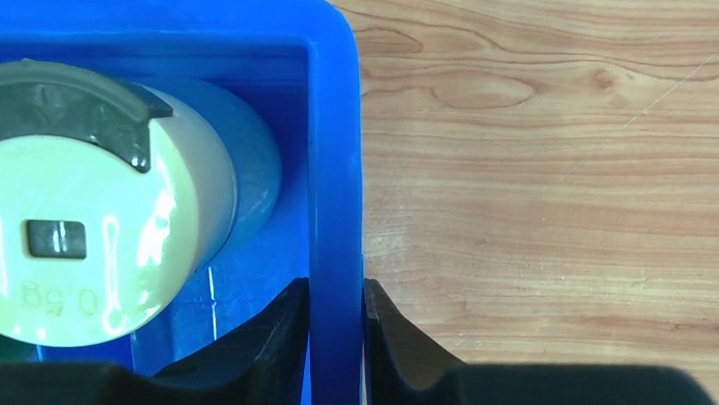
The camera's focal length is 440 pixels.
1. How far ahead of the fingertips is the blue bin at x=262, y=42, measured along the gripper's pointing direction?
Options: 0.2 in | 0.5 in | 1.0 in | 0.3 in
1.0 in
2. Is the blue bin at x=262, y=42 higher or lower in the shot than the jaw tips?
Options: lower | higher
higher
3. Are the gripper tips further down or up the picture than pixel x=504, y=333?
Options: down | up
up
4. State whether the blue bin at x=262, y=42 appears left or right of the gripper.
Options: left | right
left
